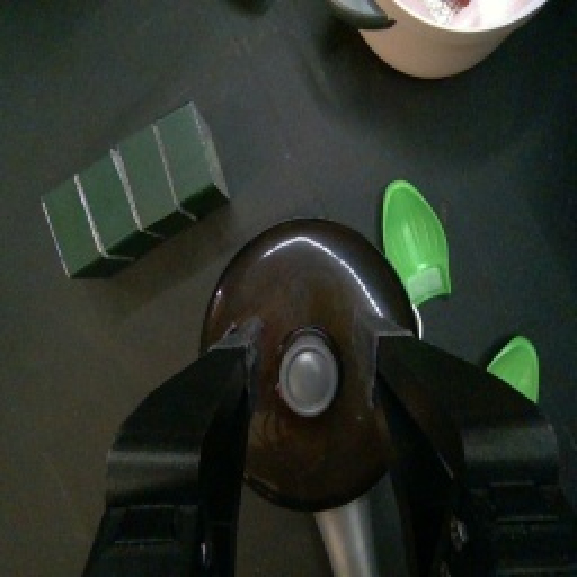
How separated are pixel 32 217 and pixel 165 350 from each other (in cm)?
10.6

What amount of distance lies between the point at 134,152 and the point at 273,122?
0.265ft

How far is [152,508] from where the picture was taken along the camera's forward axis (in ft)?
0.230

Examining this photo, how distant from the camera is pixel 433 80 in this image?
0.209 m

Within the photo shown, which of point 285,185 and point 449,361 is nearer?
point 449,361

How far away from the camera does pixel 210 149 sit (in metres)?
0.194

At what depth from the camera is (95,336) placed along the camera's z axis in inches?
8.48

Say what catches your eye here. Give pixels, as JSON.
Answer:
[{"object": "black pot lid", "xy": [305, 294]}]

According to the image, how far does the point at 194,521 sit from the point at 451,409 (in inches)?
2.23

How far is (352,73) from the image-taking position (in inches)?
8.32

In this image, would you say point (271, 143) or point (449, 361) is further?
point (271, 143)

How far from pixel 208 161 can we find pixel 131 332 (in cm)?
9.5

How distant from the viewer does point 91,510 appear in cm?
21.3

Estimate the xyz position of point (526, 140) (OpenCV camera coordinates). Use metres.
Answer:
(0.138, -0.064, 0.205)

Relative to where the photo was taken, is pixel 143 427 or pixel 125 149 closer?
pixel 143 427

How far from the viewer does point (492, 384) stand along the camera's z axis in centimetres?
8.4

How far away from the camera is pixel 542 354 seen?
0.202m

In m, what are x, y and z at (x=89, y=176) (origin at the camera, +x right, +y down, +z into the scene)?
(-0.103, -0.042, 0.179)
